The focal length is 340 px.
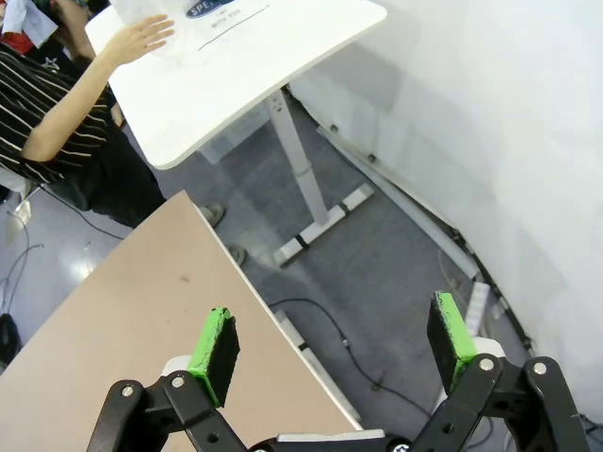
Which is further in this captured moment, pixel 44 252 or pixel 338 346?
pixel 44 252

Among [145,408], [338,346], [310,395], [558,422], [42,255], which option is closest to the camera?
[558,422]

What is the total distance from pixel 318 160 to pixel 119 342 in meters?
1.298

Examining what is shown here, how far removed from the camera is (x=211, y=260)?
0.508 m

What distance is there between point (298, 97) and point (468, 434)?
1.671 m

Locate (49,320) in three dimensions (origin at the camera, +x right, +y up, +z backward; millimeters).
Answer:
(-475, -175, -501)

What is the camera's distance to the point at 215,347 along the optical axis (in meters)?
0.109

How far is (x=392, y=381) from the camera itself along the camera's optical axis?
3.766 feet

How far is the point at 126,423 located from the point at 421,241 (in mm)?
1426

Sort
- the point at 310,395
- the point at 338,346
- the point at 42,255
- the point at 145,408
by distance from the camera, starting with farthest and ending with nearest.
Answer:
the point at 42,255 → the point at 338,346 → the point at 310,395 → the point at 145,408

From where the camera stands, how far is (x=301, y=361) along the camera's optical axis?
42.2cm

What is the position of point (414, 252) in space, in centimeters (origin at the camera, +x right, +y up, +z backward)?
(46.9, -11.1, -136.8)

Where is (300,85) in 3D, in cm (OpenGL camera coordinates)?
(-0.5, 62.8, -143.8)

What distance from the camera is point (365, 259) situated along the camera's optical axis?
138.8 cm

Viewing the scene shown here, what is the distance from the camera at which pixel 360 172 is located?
1.535 meters

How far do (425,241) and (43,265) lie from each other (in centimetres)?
216.0

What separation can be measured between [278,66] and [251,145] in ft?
4.024

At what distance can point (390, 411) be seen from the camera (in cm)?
109.6

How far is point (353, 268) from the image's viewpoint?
1.379m

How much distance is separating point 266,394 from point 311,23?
0.690m

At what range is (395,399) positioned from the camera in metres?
1.115

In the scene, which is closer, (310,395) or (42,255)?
(310,395)

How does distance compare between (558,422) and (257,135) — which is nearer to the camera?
(558,422)
